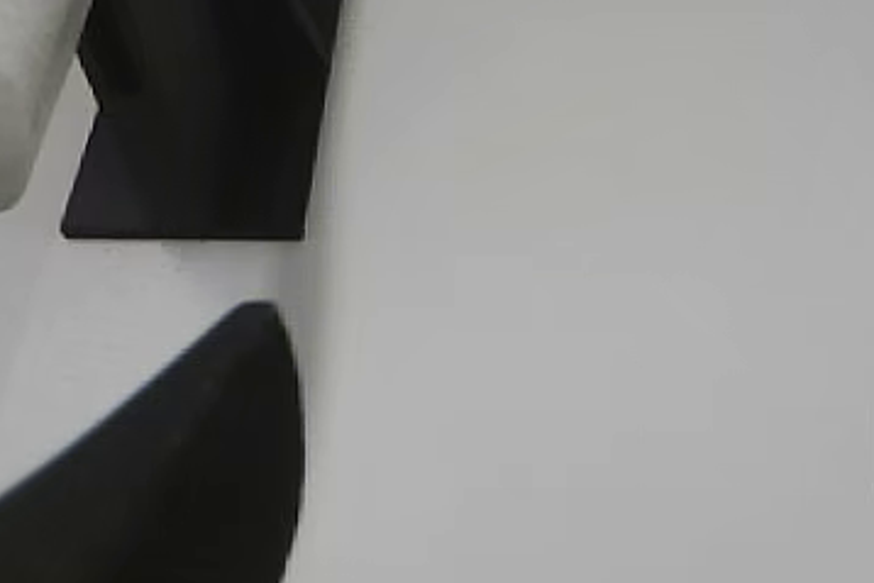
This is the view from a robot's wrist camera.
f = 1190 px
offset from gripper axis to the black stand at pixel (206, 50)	4.8 inches left, then 2.3 inches down
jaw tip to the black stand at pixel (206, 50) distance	11.8 inches
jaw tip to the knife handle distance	7.4 inches
